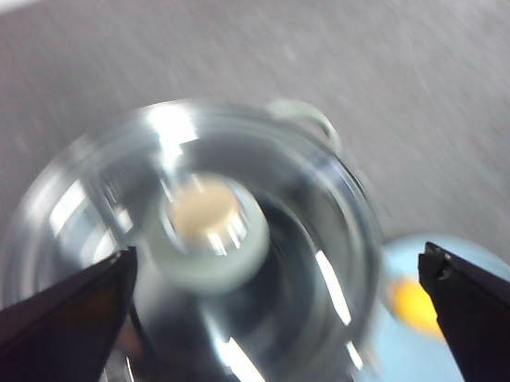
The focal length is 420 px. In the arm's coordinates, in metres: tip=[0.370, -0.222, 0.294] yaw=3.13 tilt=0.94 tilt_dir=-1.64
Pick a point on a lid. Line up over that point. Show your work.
Lid: pixel (248, 221)
Spot straight below the gripper: (256, 380)
Gap right in the image ≈ -0.012 m
Gap up in the image ≈ 0.065 m
Image right, in the arm's axes = (cos(yaw), sin(yaw)) = (cos(3.13), sin(3.13)) = (-1.000, 0.012)
Image up, in the arm's axes = (-sin(yaw), cos(yaw)) = (-0.012, -1.000)
Move = gap right × image right + gap up × image up = -0.012 × (-1.000, 0.012) + 0.065 × (-0.012, -1.000) = (0.011, -0.065) m
New position = tip + move = (0.370, -0.222) + (0.011, -0.065) = (0.381, -0.287) m
Length of the move = √(0.011² + (-0.065)²) = 0.066 m
Lined up to begin with (within 0.02 m)? 0.066 ≥ 0.02, so no
